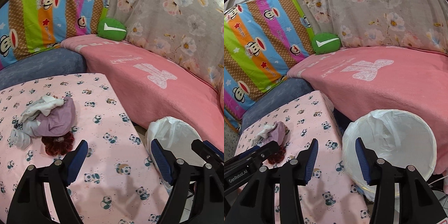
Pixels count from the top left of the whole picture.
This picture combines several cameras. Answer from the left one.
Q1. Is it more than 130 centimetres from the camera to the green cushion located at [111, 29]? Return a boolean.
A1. false

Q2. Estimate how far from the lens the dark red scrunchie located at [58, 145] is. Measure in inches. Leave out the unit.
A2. 8.3

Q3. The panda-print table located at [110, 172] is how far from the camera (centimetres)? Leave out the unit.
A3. 21.1

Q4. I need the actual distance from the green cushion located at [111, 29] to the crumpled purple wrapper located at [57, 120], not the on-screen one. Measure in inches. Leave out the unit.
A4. 46.0

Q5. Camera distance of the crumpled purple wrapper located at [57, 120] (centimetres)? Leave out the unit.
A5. 22.6

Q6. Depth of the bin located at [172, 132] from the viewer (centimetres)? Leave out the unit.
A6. 36.5

